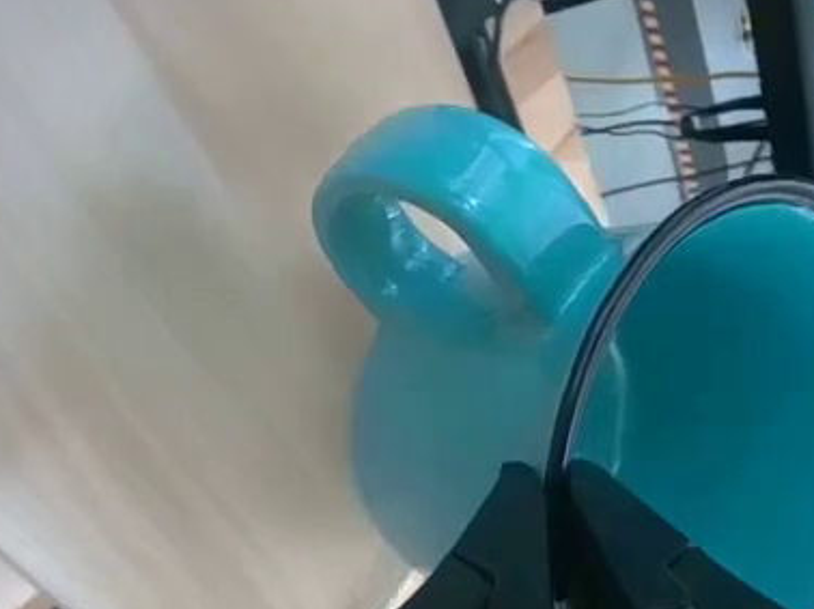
Guess how far the blue mug is from the lens. Measure in cm.
Relative to the camera, the blue mug sits at a depth of 16.7 cm.

Guess how far the handle is from the lens. Measure in cm.
Relative to the camera, the handle sits at a depth of 11.8 cm.

Is the breadth of the handle smaller than 10 cm?
yes

I'm wondering how far the handle at (440, 160) is from the blue mug at (752, 418). Measure in cm.
Straight-line distance, the blue mug at (752, 418) to the handle at (440, 160): 9.9 cm.

